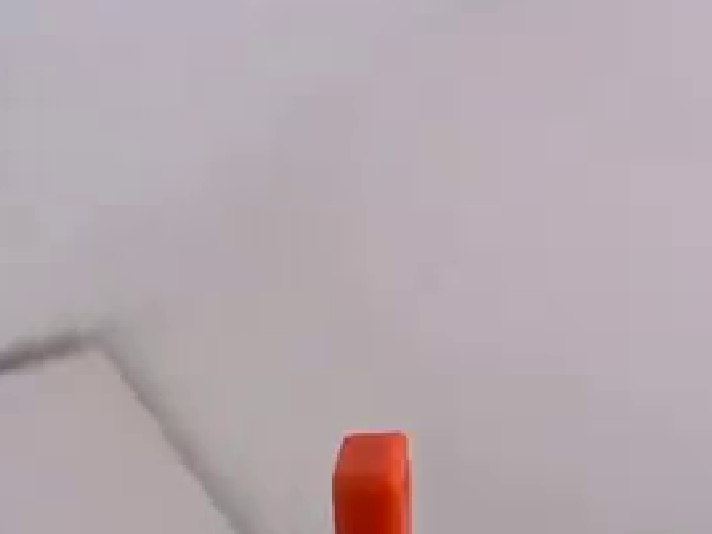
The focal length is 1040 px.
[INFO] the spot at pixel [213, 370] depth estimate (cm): 104.4
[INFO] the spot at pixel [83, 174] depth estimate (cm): 74.4
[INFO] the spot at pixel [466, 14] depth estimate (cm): 93.6
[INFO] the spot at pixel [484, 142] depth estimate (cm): 94.3
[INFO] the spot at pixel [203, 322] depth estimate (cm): 104.2
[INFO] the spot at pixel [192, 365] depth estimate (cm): 105.0
